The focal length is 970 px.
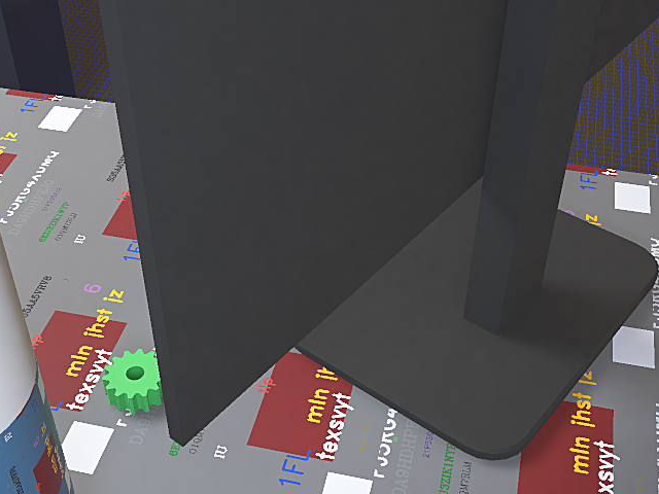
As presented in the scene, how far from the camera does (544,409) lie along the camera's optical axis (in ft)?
1.866

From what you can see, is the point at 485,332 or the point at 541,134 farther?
the point at 485,332

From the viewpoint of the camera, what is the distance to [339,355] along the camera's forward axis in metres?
0.598

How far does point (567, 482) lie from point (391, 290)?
168mm

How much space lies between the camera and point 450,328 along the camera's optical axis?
61.6 cm

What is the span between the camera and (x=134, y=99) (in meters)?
0.296

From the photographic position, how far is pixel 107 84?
85.05 inches

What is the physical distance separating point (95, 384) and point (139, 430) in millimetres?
47

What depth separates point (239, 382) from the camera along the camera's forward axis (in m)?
0.425

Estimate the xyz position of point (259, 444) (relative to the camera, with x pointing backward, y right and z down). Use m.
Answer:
(-0.560, -0.040, 0.113)

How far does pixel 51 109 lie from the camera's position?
2.674 ft

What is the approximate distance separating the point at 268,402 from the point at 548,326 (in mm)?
183

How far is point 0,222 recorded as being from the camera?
70.5 centimetres

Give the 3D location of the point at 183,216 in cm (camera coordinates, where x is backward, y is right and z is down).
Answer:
(-34.1, -5.1, -1.1)

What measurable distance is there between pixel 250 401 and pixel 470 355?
137 millimetres
